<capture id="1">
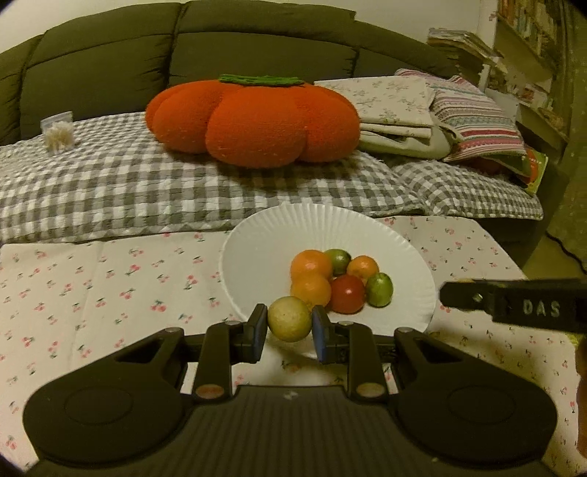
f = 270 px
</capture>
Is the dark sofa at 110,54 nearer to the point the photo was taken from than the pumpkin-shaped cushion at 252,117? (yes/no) No.
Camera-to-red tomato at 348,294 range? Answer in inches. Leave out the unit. 9.5
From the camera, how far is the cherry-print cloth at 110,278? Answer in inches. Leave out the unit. 9.9
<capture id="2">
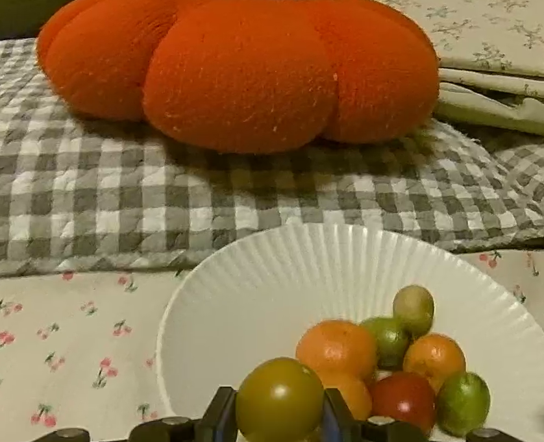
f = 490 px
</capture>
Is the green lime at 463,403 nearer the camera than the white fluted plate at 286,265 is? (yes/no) Yes.
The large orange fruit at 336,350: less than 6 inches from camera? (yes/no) No.
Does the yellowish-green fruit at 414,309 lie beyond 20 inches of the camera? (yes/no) No.
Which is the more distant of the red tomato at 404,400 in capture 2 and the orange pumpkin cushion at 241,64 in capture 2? orange pumpkin cushion
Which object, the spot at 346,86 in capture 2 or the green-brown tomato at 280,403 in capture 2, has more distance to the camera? spot at 346,86 in capture 2
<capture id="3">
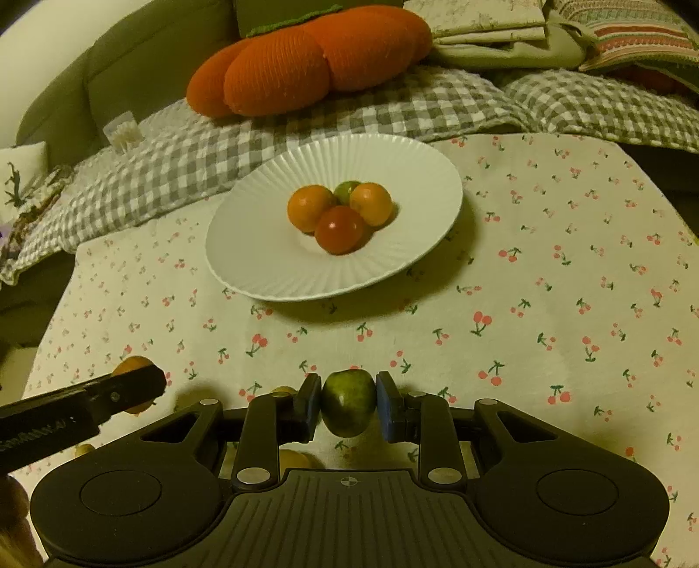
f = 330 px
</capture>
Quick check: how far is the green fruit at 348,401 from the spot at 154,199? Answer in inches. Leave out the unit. 15.9
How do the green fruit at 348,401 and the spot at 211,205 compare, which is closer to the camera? green fruit at 348,401
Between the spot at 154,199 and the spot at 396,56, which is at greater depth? spot at 154,199
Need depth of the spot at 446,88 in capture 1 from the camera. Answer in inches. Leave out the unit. 22.1
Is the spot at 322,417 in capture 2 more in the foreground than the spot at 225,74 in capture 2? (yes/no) Yes.
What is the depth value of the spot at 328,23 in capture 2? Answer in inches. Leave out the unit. 13.4
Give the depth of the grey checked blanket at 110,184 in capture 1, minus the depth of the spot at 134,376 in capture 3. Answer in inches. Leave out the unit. 6.3
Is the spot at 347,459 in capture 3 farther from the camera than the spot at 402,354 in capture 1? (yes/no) Yes.
